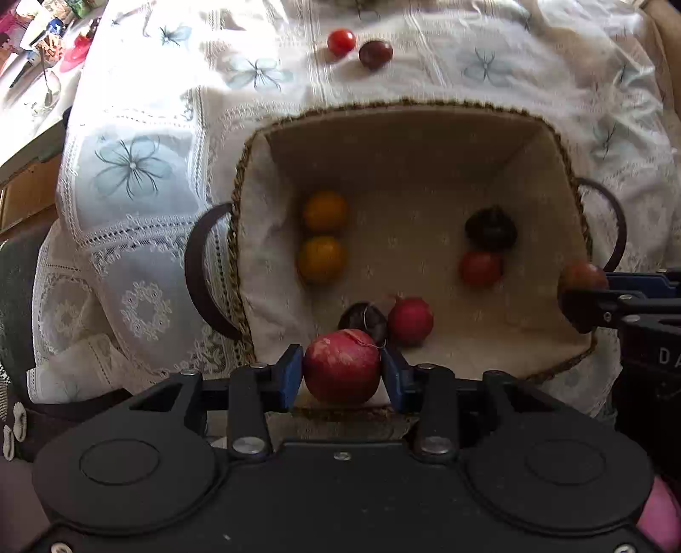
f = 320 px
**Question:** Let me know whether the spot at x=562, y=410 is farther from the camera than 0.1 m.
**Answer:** no

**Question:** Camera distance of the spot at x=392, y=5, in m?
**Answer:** 0.304 m

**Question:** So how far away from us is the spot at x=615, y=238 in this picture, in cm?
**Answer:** 21.6 cm

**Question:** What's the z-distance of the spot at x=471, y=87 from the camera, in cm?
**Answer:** 28.9 cm

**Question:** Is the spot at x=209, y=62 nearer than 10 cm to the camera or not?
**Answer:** no

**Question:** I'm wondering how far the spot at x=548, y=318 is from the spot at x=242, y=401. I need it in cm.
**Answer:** 23.5 cm

